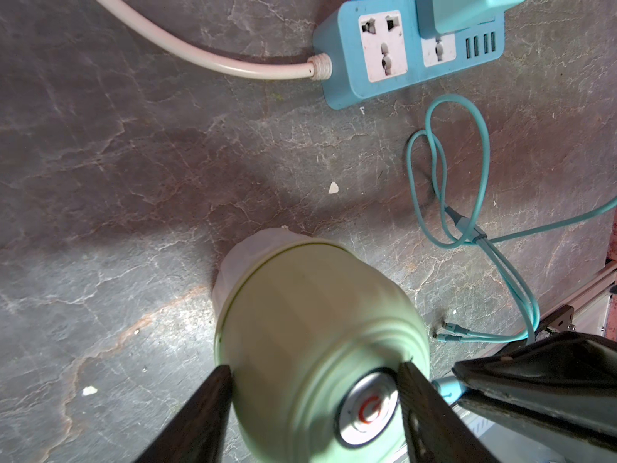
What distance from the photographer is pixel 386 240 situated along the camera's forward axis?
0.233 meters

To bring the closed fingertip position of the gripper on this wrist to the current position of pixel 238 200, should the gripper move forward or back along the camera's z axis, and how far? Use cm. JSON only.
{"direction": "forward", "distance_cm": 7.4}

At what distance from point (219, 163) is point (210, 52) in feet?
0.187

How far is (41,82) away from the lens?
0.122 m

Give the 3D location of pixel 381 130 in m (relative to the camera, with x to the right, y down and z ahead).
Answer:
(0.059, -0.076, 0.208)

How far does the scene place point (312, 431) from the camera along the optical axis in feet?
0.269

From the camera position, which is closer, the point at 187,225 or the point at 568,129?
the point at 187,225

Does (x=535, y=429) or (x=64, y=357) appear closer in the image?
(x=535, y=429)

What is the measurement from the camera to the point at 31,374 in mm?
140

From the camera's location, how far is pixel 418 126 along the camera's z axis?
22.5 centimetres

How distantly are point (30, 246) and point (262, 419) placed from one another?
0.140 m

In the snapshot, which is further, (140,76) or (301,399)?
(140,76)

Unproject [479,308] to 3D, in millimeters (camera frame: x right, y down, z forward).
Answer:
(215, 90, 322)

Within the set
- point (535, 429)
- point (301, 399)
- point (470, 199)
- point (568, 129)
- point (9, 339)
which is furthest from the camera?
point (568, 129)

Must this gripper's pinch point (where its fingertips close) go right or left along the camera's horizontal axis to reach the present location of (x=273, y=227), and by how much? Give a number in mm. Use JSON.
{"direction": "left", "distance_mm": 26}

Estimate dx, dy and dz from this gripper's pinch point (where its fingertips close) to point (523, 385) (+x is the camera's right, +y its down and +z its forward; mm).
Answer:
(92, 13, 17)

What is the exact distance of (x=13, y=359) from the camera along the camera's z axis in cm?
13.6

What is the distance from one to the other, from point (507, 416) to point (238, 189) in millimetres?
177

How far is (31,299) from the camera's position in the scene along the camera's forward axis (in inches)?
5.30

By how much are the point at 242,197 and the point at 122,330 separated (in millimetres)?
101

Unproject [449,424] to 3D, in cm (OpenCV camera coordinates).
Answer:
(3.6, 4.6, 6.5)

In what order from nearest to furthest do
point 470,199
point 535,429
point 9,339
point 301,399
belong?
point 301,399, point 535,429, point 9,339, point 470,199

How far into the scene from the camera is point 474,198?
277 millimetres

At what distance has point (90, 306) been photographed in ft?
0.479

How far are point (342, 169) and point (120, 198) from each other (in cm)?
14.2

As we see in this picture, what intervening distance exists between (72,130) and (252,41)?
10.5 centimetres

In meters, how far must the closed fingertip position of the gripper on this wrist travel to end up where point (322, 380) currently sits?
0.017
